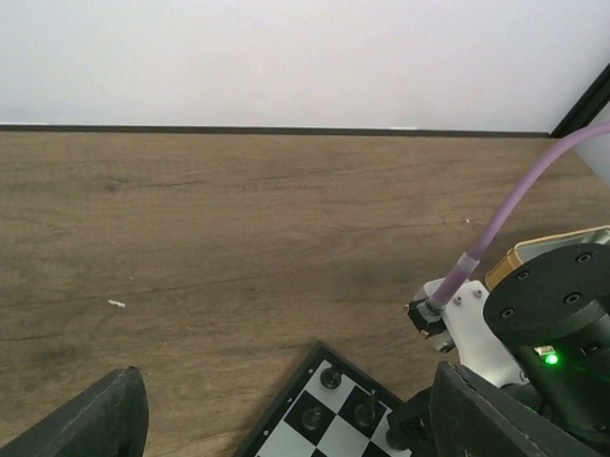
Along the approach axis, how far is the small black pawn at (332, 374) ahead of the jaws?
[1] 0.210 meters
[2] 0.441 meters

1

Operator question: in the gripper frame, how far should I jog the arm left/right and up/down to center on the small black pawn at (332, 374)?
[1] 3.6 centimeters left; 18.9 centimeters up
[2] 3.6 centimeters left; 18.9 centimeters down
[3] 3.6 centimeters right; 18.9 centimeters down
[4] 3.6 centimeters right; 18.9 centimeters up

3

